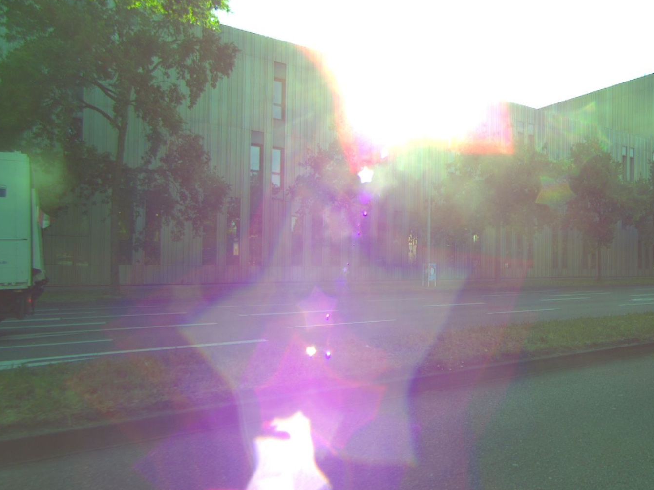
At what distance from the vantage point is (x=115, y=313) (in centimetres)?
1245

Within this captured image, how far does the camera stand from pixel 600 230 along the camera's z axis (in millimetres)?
30495

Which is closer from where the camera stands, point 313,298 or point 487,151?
point 313,298

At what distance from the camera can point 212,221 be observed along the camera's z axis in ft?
87.8

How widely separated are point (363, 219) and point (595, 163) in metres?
15.6

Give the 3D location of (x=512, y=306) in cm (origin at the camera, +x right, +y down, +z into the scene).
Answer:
(530, 168, 1345)

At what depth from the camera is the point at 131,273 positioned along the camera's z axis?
24.6 m

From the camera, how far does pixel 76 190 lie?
2347 centimetres

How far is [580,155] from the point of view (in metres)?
31.9

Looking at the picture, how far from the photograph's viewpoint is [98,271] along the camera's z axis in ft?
78.3

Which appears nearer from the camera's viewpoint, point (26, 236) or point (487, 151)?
point (26, 236)

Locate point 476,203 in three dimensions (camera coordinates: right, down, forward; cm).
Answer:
(826, -218, 2604)

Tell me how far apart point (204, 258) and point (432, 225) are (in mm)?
12775

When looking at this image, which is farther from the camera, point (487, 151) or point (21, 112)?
point (487, 151)

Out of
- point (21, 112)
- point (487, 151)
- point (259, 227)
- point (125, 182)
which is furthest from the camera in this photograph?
point (259, 227)

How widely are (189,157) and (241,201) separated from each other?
11088 millimetres

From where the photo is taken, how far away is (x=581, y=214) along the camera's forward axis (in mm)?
29400

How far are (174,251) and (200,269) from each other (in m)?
1.66

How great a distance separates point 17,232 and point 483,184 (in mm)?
22593

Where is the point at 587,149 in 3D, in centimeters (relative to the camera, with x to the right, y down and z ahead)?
(1831, -647, 3292)

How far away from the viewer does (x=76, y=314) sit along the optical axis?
12168mm

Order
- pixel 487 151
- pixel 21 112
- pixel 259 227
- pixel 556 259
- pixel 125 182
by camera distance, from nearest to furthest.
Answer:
1. pixel 21 112
2. pixel 125 182
3. pixel 487 151
4. pixel 259 227
5. pixel 556 259

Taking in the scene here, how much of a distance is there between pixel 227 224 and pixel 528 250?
25.4 metres
